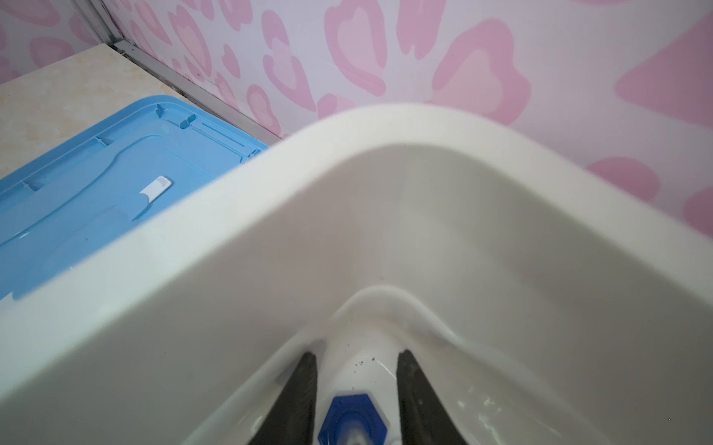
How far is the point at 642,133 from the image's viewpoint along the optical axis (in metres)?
0.118

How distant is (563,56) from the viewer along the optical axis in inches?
4.64

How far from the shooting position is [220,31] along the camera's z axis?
0.885 feet

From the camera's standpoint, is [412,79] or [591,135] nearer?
[591,135]

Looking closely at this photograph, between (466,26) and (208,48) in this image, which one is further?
(208,48)

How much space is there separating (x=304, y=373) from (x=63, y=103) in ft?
1.640

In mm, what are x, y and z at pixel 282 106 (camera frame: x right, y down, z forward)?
(-82, -125, 286)

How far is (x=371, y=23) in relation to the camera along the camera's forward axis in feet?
0.538

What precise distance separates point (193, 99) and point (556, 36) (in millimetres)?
425

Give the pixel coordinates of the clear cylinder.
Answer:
(353, 421)

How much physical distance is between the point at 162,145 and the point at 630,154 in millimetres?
400

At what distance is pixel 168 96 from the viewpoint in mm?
315

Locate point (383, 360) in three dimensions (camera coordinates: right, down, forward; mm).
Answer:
(21, 92, 177)

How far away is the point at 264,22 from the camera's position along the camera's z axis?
0.222 metres

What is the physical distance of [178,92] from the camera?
37.8 centimetres

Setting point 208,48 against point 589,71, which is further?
point 208,48

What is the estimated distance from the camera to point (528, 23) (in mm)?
119

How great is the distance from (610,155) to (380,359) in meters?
0.176
